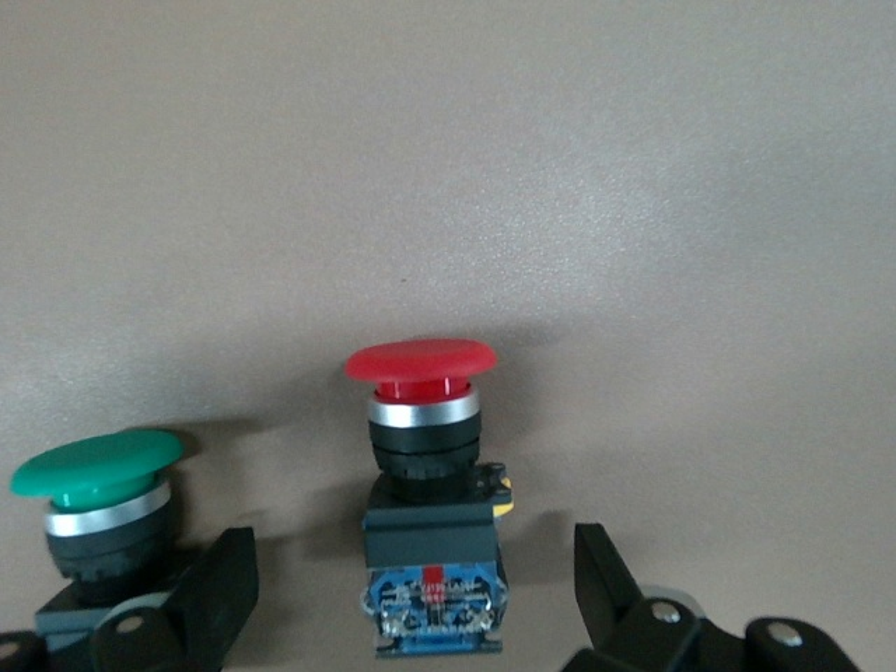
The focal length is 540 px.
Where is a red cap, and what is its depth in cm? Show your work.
Position in the image: (412, 371)
Endpoints: (346, 371), (486, 371)
Size in pixels = 486 - 346 = 140 px
Actual size ≈ 3.6 cm
Depth = focal length × actual size / size in pixels = 540 × 3.6 / 140 = 13.9 cm
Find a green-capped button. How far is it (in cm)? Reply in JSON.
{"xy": [98, 472], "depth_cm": 13.8}
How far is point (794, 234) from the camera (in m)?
0.16
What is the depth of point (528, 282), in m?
0.16
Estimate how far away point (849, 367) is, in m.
0.16
